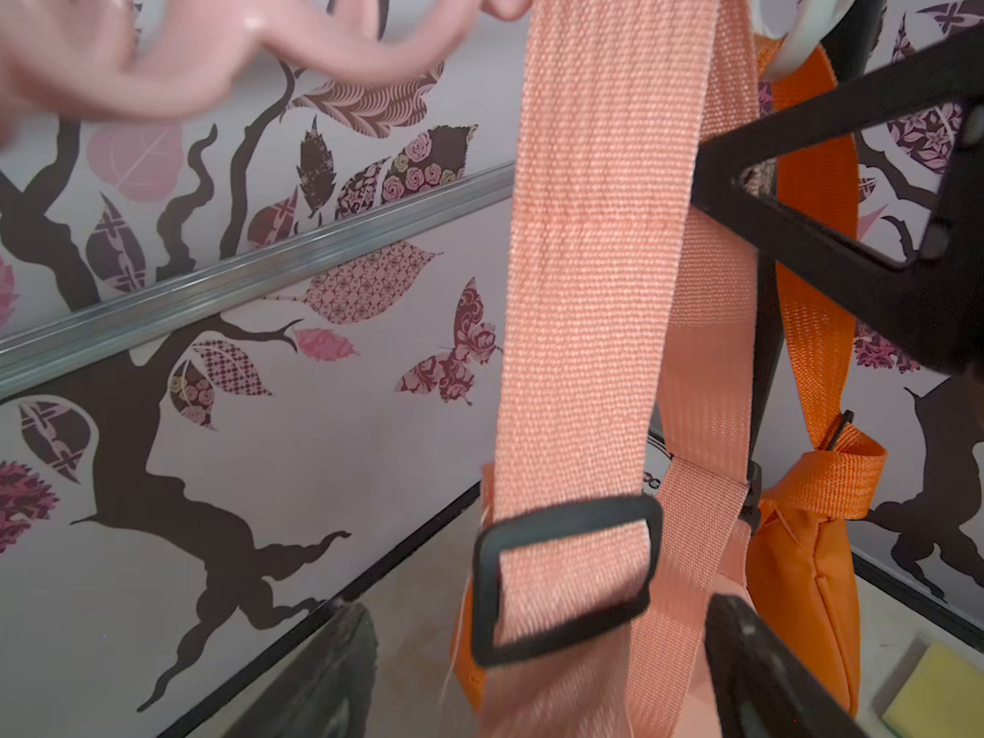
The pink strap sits 10 cm from the gripper's fingertips.
